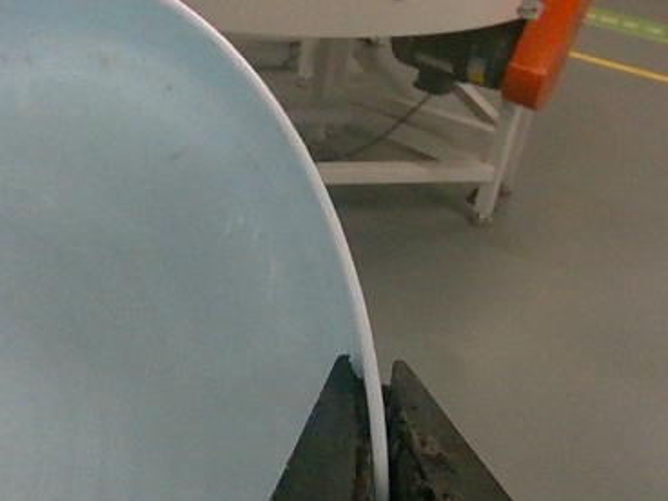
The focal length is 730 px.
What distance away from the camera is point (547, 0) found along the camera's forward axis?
5.098ft

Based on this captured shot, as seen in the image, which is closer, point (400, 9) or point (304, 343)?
point (304, 343)

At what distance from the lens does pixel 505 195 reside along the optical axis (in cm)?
213.8

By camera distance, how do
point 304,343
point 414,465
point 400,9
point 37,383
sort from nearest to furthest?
point 414,465, point 304,343, point 37,383, point 400,9

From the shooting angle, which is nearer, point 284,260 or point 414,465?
point 414,465

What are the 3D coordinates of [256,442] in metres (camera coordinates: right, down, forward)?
(-0.012, 0.029, 0.110)

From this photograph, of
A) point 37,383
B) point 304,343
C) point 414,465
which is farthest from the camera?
point 37,383

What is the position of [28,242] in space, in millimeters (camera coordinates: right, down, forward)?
(-59, -2, 137)

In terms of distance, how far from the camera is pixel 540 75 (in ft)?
5.118

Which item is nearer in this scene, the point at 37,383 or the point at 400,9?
the point at 37,383

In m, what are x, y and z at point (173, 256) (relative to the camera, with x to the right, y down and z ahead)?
(-0.028, 0.001, 0.125)

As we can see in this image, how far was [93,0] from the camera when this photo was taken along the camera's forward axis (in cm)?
12.7

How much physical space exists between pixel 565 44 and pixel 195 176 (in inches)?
63.82

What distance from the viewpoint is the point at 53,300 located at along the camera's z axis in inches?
5.25

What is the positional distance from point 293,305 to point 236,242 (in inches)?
0.62

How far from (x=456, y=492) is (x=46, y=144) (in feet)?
0.337

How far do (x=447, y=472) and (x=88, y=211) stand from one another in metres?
0.086

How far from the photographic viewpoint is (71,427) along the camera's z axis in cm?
12.7

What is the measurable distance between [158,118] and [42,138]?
28mm

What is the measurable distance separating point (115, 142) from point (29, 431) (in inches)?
2.15

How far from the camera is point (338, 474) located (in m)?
0.076

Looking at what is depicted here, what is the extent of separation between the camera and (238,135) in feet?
0.379

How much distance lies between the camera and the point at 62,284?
0.133 metres
